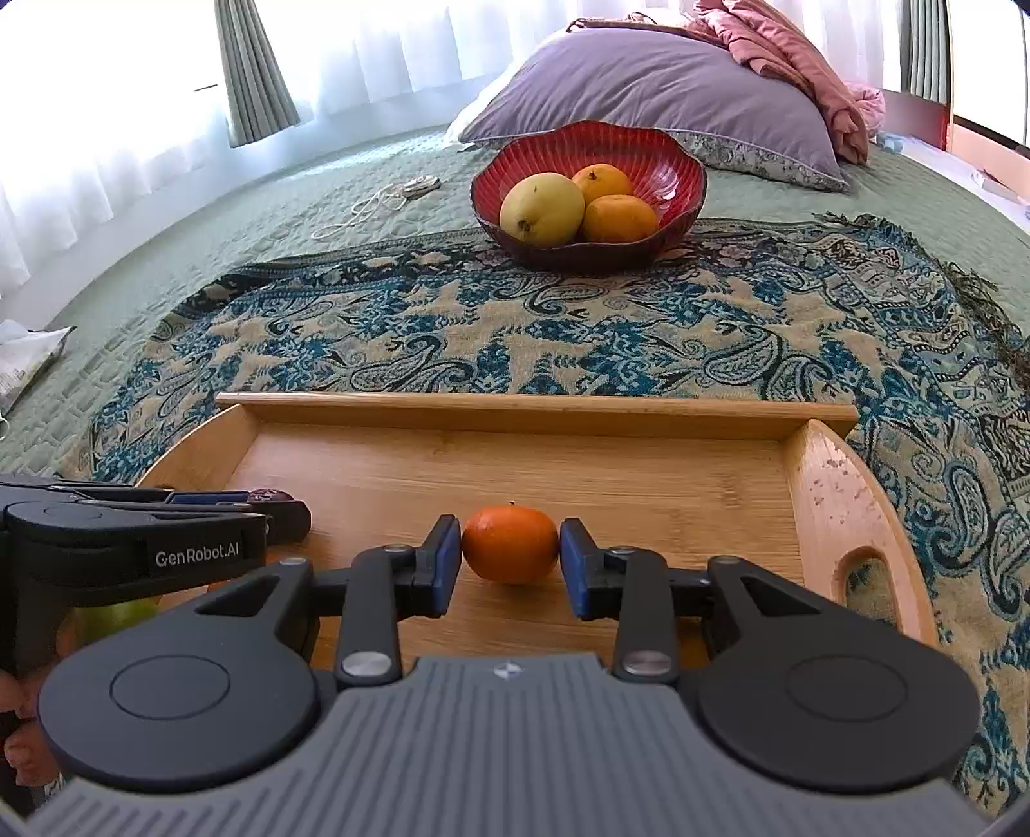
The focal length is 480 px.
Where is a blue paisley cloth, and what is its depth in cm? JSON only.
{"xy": [580, 335], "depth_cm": 31.4}
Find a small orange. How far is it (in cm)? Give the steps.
Pixel: (510, 545)
Endpoints: (511, 503), (511, 585)
Size in pixels = 585 - 503 = 82 px
Physical size: about 2.5 cm
Distance from the camera = focal length * physical size / size in pixels = 480 * 2.5 / 82 = 14.6 cm
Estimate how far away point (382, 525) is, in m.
0.210
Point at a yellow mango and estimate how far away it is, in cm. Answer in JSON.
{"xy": [541, 208], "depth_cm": 36.6}
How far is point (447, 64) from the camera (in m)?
1.203
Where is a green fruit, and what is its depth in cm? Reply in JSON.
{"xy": [120, 615], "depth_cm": 12.9}
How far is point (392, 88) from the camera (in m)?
1.278
